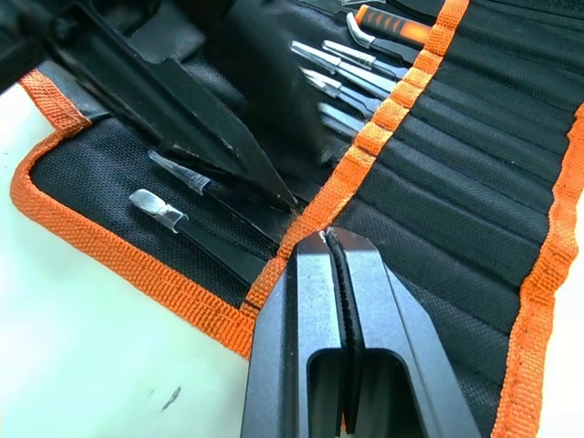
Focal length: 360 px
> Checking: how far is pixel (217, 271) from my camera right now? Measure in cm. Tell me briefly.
Looks like 10 centimeters.
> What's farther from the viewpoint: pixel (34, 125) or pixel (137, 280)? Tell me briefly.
I'd go with pixel (34, 125).
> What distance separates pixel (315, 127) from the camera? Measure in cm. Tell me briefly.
It's about 12 centimeters away.
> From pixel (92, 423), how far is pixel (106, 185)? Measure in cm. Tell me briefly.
Best guess: 7 centimeters.
